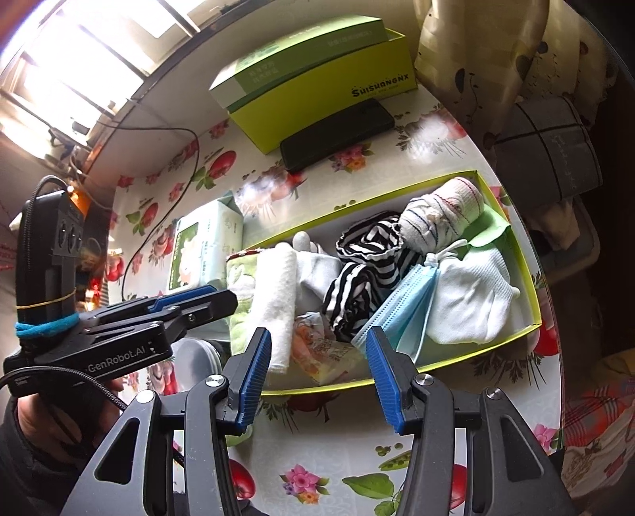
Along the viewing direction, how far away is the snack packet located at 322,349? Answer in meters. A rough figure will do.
Roughly 0.19m from the viewpoint.

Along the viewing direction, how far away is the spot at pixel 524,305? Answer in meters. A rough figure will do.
Roughly 0.15m from the viewpoint.

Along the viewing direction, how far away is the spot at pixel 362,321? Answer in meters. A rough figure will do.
Roughly 0.19m from the viewpoint.

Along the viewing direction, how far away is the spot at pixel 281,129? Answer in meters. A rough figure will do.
Roughly 0.32m from the viewpoint.

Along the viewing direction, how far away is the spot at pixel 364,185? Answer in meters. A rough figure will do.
Roughly 0.26m from the viewpoint.

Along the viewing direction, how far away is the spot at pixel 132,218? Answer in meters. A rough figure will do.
Roughly 0.49m from the viewpoint.

